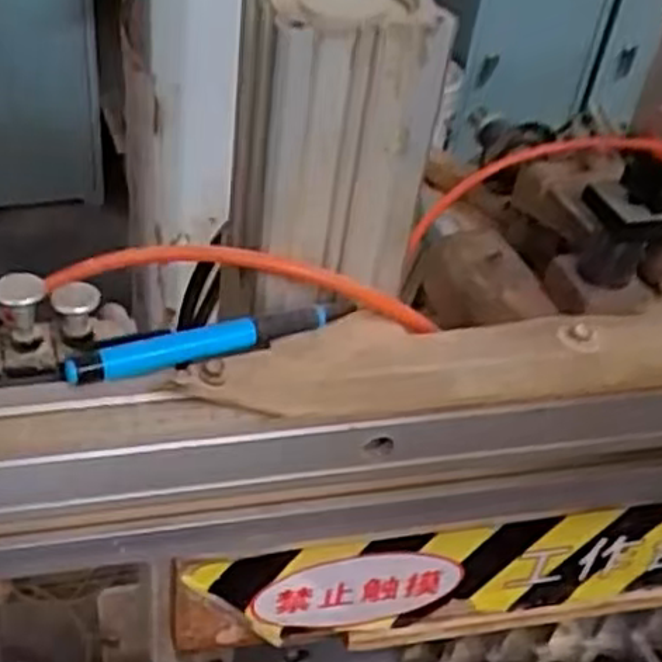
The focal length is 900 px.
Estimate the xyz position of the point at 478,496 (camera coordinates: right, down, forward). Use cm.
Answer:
(6.7, 7.7, 42.1)

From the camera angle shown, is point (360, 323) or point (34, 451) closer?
point (34, 451)

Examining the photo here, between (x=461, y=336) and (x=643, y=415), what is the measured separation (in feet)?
0.298

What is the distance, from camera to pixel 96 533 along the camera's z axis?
36.4 centimetres

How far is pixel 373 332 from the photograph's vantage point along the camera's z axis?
0.395m

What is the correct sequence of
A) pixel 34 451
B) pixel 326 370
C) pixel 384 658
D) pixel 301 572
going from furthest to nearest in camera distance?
pixel 384 658, pixel 301 572, pixel 326 370, pixel 34 451

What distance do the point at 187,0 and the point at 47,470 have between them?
0.921 meters

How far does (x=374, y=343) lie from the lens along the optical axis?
388 mm

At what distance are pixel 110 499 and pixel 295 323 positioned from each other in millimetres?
108

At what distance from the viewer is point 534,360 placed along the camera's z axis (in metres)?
0.391

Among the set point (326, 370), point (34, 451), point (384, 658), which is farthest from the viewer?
point (384, 658)

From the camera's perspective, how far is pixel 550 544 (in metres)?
0.461

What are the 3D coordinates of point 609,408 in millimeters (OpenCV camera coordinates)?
(117, 35, 406)

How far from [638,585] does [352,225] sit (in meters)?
0.274

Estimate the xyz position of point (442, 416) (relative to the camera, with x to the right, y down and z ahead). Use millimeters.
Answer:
(44, 36, 376)

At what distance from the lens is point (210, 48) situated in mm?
1216

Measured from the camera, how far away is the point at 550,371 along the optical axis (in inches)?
15.32

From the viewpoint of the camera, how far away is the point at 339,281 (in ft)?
1.257

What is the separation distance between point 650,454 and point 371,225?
0.173 metres

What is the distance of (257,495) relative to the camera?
1.244ft

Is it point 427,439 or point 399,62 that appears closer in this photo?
point 399,62

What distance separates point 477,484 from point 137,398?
0.162 m

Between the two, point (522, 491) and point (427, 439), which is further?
point (522, 491)
